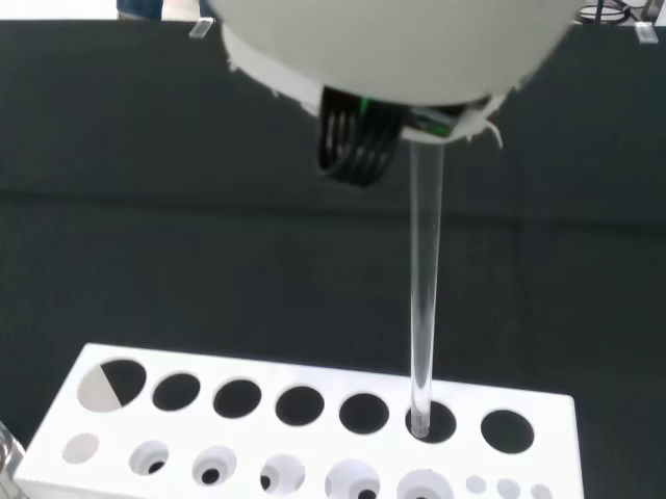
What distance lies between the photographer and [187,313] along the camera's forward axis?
0.442 m

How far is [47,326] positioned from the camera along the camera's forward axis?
43.9cm

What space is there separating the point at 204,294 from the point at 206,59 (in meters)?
0.355

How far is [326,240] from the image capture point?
19.24 inches

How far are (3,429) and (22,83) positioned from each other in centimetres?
46.6

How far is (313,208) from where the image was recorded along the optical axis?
0.517 metres

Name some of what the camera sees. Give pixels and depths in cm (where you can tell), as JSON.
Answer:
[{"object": "clear glass rod", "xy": [425, 291]}, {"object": "white test tube rack", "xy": [312, 426], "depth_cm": 27.5}]

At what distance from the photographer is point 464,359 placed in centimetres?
40.4

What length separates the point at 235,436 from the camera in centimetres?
27.4

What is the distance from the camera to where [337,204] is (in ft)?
1.704

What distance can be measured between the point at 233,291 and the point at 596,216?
0.927 ft

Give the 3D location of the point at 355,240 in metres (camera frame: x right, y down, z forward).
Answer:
(0.015, -0.008, 0.487)

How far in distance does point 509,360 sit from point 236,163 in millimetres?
296

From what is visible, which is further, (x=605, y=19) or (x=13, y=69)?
(x=605, y=19)

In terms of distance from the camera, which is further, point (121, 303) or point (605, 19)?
point (605, 19)

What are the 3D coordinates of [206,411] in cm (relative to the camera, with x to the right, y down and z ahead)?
(-5.7, 7.2, 28.3)

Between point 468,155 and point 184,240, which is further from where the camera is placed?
point 468,155

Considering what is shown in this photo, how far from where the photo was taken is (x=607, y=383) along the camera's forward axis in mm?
387
